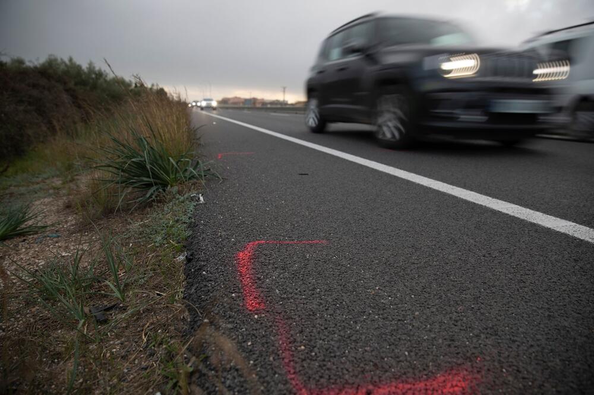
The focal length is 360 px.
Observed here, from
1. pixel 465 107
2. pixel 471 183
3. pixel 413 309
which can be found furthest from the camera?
pixel 465 107

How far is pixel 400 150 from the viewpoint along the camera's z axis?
5.03 meters

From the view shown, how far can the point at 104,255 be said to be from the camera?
6.93ft

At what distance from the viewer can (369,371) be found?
3.32 ft

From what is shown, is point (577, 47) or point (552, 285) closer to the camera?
point (552, 285)

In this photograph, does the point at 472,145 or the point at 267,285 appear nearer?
the point at 267,285

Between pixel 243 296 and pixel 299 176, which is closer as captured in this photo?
pixel 243 296

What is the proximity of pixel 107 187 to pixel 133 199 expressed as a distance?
0.24 m

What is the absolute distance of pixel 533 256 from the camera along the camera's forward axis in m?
1.72

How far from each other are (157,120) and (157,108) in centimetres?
52

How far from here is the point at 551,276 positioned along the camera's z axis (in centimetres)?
154

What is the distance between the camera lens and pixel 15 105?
767 centimetres

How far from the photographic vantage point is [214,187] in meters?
3.02

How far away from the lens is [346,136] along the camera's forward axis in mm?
7129

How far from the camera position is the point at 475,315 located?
1.26 meters

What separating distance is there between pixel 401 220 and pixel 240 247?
1012 millimetres

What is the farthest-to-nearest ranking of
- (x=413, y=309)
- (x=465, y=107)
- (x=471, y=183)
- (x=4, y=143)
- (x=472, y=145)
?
1. (x=4, y=143)
2. (x=472, y=145)
3. (x=465, y=107)
4. (x=471, y=183)
5. (x=413, y=309)

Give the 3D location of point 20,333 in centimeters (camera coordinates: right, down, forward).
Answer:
(-109, 54, 143)

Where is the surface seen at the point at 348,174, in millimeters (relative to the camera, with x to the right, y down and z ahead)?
(505, -222, 3525)

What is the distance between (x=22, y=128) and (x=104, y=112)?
13.1ft

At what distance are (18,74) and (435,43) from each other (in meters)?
10.1

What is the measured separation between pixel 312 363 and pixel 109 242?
1.31m

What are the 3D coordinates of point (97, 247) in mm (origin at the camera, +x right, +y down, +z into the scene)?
(-1258, 313, 2289)
